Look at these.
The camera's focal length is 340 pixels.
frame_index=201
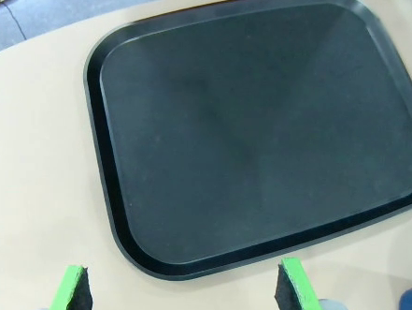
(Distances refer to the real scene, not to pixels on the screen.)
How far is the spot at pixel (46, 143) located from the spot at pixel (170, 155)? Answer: 13.1 cm.
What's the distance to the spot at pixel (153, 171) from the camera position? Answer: 31.1 cm.
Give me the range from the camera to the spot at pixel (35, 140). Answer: 32.3 cm.
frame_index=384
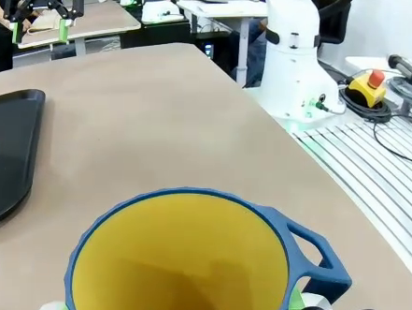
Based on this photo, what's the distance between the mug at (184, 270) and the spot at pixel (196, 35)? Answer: 281.6 cm.
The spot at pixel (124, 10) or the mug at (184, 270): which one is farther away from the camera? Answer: The spot at pixel (124, 10).
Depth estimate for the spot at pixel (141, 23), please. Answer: 172.5 cm.
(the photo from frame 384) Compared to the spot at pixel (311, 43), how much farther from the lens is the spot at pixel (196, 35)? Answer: 208.5 cm.
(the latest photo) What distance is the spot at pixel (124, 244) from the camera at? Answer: 13.1 cm.
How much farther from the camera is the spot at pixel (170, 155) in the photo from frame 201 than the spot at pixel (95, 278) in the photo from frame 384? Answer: 19.5 cm.
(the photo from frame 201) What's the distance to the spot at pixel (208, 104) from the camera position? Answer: 32.9 cm.
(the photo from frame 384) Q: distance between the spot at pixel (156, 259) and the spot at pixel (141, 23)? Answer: 178.5 cm.
